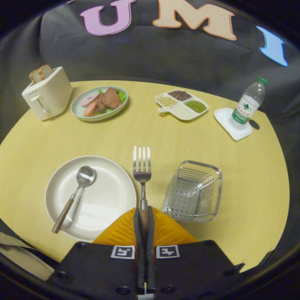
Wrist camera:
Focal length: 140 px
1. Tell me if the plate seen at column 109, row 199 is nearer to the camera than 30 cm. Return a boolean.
true
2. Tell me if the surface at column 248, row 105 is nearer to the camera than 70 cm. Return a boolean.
true
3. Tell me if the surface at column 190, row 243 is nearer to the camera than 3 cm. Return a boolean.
false
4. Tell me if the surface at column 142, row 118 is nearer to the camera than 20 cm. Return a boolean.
false
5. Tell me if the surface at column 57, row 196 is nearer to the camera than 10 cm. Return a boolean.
false
